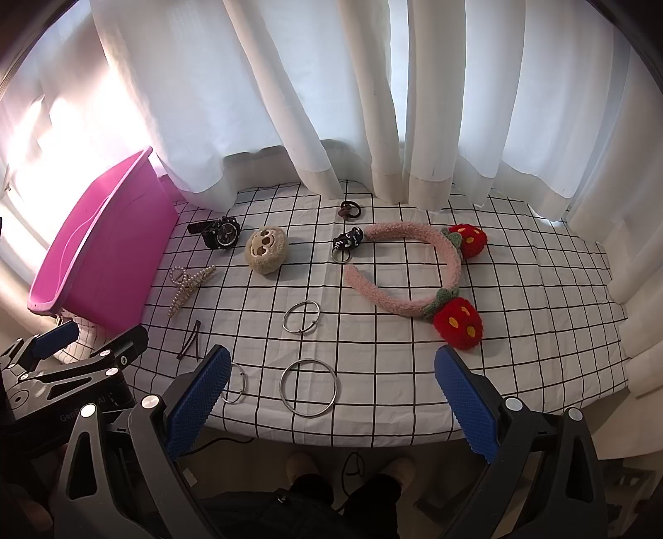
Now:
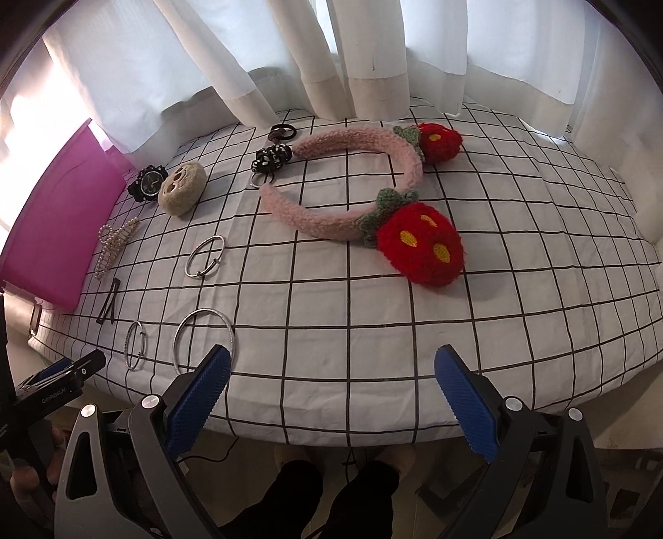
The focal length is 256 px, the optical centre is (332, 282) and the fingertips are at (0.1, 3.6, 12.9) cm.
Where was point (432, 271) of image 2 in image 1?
[465, 342]
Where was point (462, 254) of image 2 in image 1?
[481, 331]
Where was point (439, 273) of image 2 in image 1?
[468, 343]
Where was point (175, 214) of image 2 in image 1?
[262, 273]
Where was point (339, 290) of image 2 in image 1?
[407, 350]
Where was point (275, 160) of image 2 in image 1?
[356, 244]
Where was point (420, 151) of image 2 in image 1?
[460, 253]
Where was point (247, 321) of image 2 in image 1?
[345, 369]
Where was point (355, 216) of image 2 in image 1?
[422, 305]
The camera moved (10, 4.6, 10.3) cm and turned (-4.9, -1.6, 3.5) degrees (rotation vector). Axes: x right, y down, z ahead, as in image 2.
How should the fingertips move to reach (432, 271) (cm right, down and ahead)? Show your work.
Match in image 1: (465, 342)
Lens distortion: too large to triangulate
Estimated depth ~ 16.4 cm
Right of the camera ~ 6.8 cm
Down from the camera ~ -0.8 cm
From the fingertips = (right, down, depth) - fingertips = (6.8, -0.8, 16.4) - (0.1, 3.6, 12.9) = (6.7, -4.4, 3.5) cm
Between the fingers? no
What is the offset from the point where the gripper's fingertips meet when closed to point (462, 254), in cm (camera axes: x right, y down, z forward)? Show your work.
Match in image 1: (481, 331)
Lens distortion: too large to triangulate
Estimated depth ~ 16.4 cm
Right of the camera ~ 9.2 cm
Down from the camera ~ -2.0 cm
From the fingertips = (right, down, depth) - fingertips = (9.2, -2.0, 16.4) - (0.1, 3.6, 12.9) = (9.1, -5.6, 3.5) cm
Between the fingers? no
